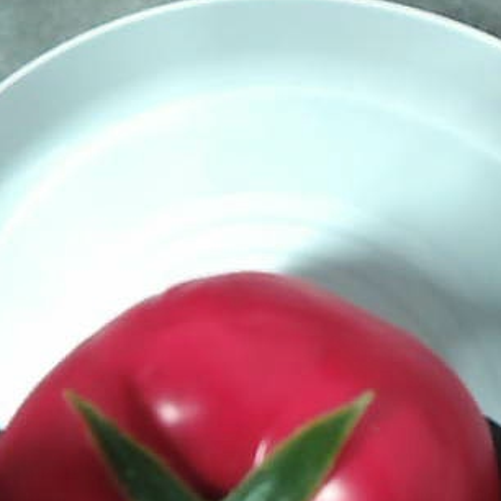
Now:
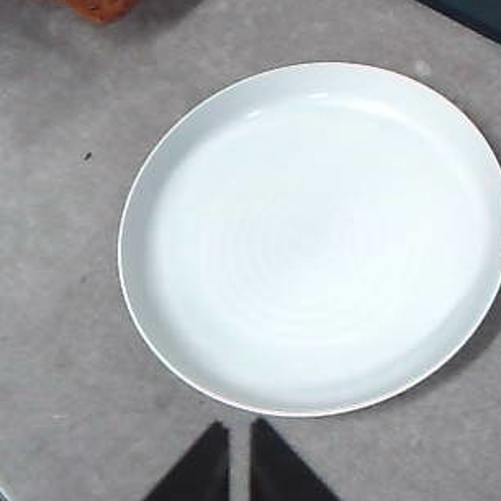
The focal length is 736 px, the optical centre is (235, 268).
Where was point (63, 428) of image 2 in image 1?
out of view
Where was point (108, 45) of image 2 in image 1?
out of view
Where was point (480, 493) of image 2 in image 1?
out of view
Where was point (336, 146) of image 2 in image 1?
[353, 222]
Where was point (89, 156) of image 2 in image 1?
out of view
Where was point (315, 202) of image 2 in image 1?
hidden
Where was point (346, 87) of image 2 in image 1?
[400, 65]
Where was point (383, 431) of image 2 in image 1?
out of view
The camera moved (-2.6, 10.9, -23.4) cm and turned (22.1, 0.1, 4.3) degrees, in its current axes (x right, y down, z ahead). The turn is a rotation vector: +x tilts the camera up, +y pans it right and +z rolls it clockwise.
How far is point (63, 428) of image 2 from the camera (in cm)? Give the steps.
Match in image 1: out of view, so can't triangulate
Depth ≈ 35.4 cm
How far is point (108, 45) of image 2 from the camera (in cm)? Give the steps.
Match in image 1: out of view, so can't triangulate
Depth ≈ 44.7 cm
